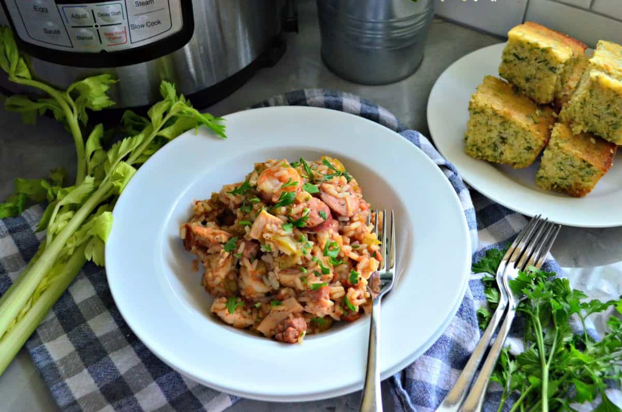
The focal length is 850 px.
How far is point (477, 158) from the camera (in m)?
0.753
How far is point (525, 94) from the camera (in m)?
0.759
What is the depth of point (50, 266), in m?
0.637
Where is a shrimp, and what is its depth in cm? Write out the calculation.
Pixel: (277, 181)
Endpoints: (257, 189), (298, 173)
Apparent span = √((298 - 257)² + (189 - 173)²) = 44 px
Real span ≈ 3.2 cm
Depth = focal length × real span / apparent span = 850 × 3.2 / 44 = 61.8 cm
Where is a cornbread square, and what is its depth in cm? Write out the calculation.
Pixel: (506, 125)
Endpoints: (470, 97), (539, 152)
Apparent span = √((539 - 470)² + (152 - 97)²) = 88 px
Real span ≈ 7.6 cm
Depth = focal length × real span / apparent span = 850 × 7.6 / 88 = 73.4 cm
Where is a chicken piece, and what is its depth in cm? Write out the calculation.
Pixel: (202, 236)
Endpoints: (180, 233), (229, 237)
Apparent span = √((229 - 180)² + (237 - 233)²) = 49 px
Real span ≈ 3.7 cm
Depth = focal length × real span / apparent span = 850 × 3.7 / 49 = 64.2 cm
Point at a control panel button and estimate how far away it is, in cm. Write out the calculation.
Pixel: (149, 24)
Endpoints: (130, 31), (170, 17)
Apparent span = √((170 - 130)² + (31 - 17)²) = 42 px
Real span ≈ 3.3 cm
Depth = focal length × real span / apparent span = 850 × 3.3 / 42 = 66.8 cm
